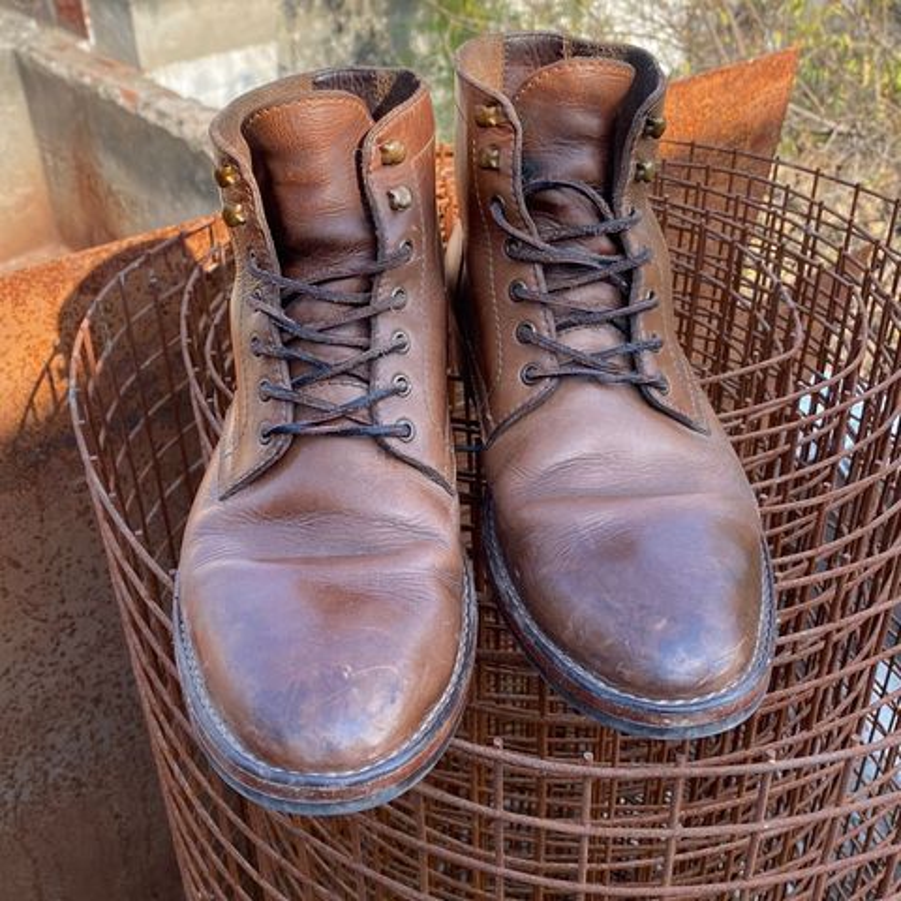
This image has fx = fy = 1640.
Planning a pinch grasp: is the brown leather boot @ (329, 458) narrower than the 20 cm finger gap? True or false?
True.

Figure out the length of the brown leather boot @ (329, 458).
27.7 cm.

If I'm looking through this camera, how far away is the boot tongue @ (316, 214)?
64.2 cm.

